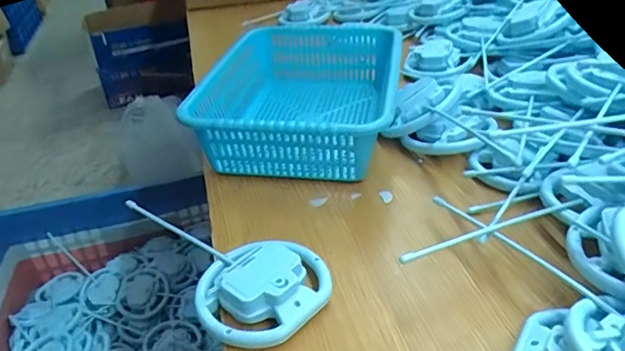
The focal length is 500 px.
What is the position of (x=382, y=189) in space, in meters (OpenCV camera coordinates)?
(0.073, 0.014, 0.516)

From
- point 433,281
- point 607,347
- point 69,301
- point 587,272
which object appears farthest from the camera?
point 69,301

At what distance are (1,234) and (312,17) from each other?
0.840 meters

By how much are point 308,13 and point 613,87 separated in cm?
67.9

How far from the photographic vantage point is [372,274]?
0.431m

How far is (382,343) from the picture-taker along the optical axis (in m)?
0.357

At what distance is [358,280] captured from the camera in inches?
16.42

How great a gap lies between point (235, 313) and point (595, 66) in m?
0.428

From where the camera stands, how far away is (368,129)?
482mm

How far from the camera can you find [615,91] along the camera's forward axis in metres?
0.475

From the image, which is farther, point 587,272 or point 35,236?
point 35,236

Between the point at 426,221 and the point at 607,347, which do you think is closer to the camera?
the point at 607,347

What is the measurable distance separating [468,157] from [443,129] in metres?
0.041

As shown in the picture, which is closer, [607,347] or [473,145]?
[607,347]

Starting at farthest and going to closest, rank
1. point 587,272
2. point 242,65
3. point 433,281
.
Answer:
point 242,65 > point 433,281 > point 587,272

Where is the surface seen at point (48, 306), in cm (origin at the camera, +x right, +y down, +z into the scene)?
(-58.0, 28.8, 109.1)

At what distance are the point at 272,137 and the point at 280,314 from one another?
0.201 metres

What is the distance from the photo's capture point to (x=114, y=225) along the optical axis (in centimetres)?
117.1

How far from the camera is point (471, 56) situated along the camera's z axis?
744 mm

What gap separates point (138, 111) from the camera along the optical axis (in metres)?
1.848

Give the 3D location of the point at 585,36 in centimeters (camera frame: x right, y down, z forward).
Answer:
(35.4, -18.1, 64.6)

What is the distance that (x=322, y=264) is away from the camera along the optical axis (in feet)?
1.352

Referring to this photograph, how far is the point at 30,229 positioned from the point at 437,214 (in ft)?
3.263
